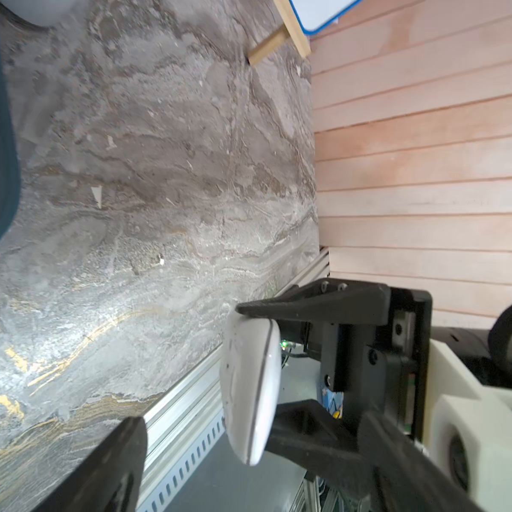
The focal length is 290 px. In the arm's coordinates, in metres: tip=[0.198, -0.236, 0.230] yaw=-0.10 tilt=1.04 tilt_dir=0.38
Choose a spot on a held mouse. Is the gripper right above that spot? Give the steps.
Held mouse: pixel (248, 376)
Going straight down, the gripper lands at: (10, 325)
Offset right in the image: about 0.028 m
Offset up in the image: about 0.000 m
Image right, in the arm's axes = (cos(yaw), sin(yaw)) = (cos(-0.10), sin(-0.10)) = (0.995, -0.100)
Image up, in the arm's axes = (-sin(yaw), cos(yaw)) = (0.100, 0.995)
Move = offset right * image right + offset up * image up = 0.028 * (0.995, -0.100) + 0.000 * (0.100, 0.995) = (0.028, -0.003) m
Goal = tip + move = (0.198, -0.236) + (0.028, -0.003) = (0.226, -0.239) m
Length of the move = sqrt(0.028^2 + (-0.003)^2) = 0.028 m
Lined up (within 0.02 m)? 0.028 >= 0.02, so no
